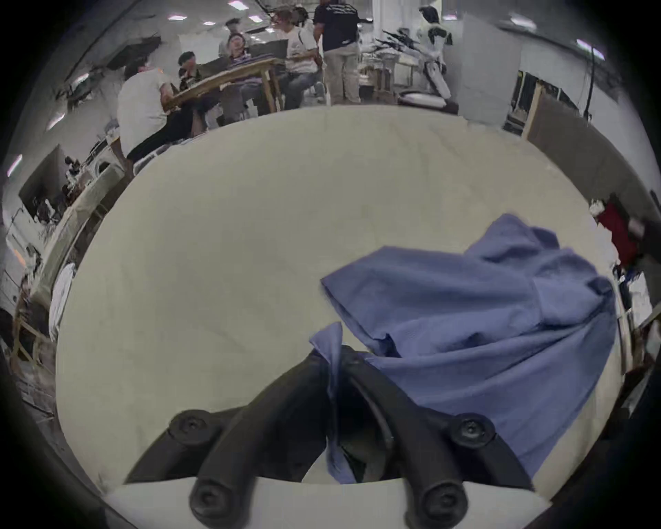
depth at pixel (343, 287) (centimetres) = 17.3
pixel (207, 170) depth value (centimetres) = 35.7
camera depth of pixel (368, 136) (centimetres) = 37.5
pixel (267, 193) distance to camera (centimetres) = 27.5
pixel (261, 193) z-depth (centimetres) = 27.7
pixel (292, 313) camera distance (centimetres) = 17.5
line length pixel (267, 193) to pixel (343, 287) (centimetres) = 19.6
